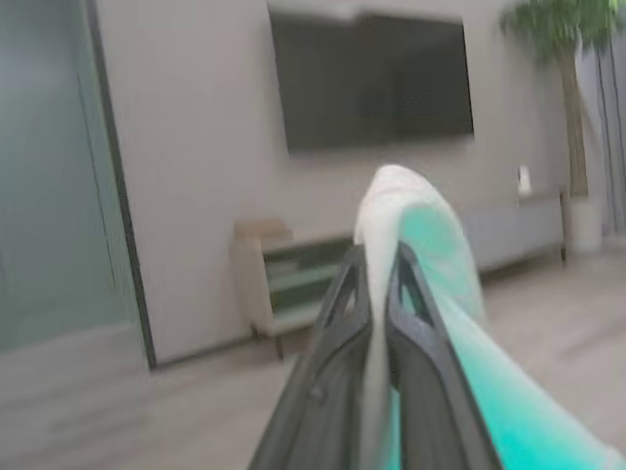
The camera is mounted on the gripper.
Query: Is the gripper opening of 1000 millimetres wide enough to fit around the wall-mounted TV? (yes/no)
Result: yes
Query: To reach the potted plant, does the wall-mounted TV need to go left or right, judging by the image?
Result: right
